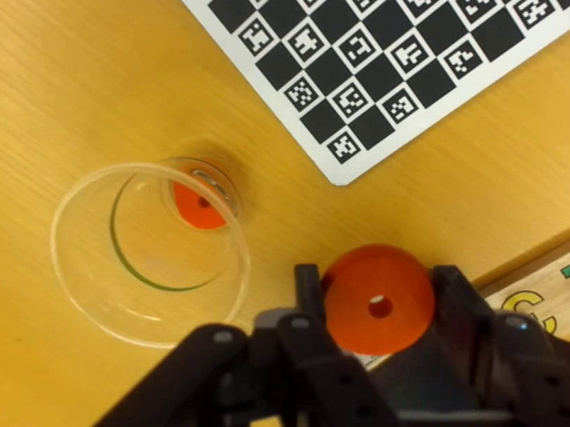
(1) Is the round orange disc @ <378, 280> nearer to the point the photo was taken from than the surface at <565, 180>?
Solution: yes
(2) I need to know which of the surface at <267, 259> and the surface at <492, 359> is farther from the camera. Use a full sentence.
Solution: Measured from the camera, the farther of the surface at <267, 259> and the surface at <492, 359> is the surface at <267, 259>.
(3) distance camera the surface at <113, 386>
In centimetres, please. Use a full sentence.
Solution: Measured from the camera, the surface at <113, 386> is 41.3 centimeters away.
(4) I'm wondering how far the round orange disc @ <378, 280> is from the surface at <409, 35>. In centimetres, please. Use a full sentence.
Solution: The surface at <409, 35> and the round orange disc @ <378, 280> sit about 16.5 centimeters from each other.
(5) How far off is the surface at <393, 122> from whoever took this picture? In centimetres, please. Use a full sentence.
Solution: The depth of the surface at <393, 122> is 30.1 centimeters.
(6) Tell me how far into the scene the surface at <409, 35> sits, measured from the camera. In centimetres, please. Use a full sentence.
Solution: The camera sees the surface at <409, 35> at a depth of 28.0 centimeters.
